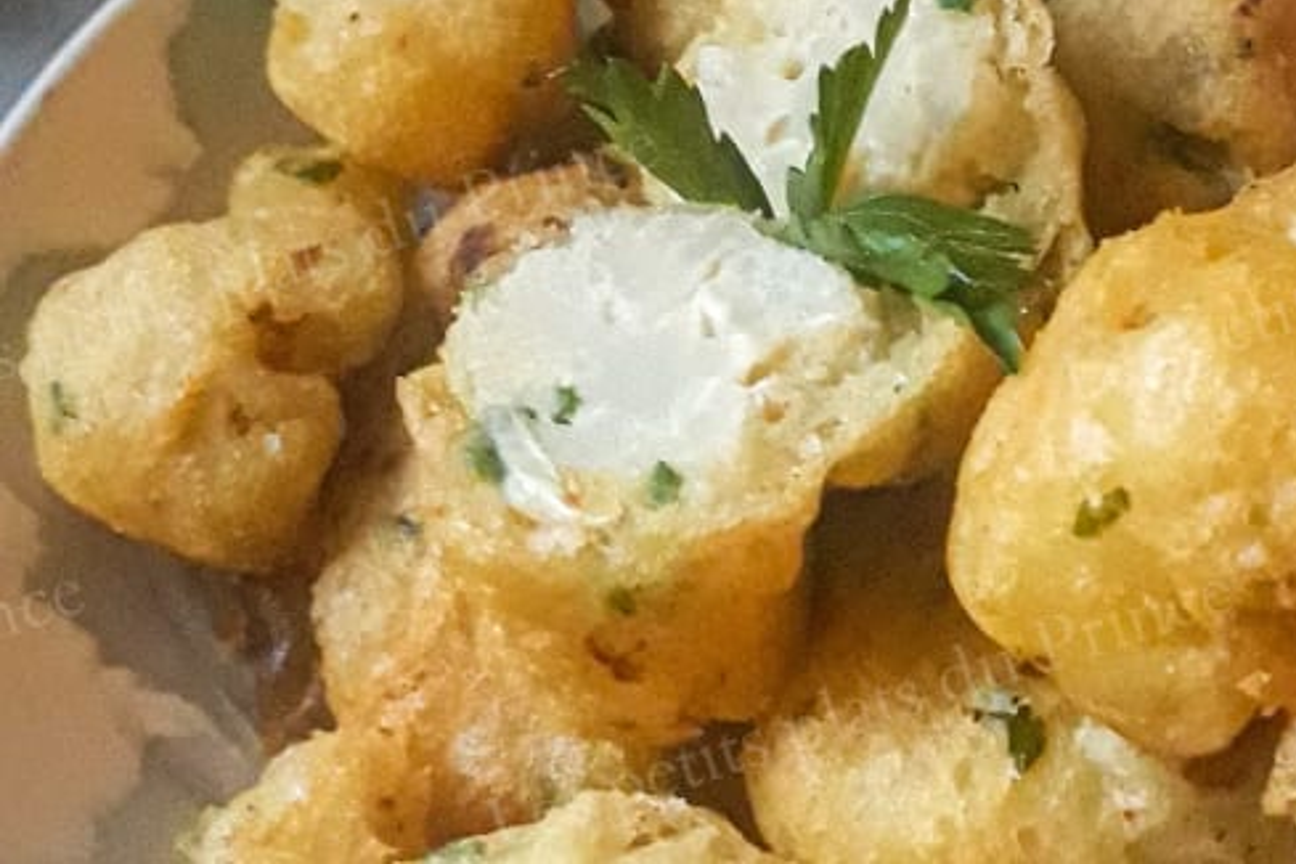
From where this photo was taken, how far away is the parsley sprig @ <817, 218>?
About 26.8 centimetres

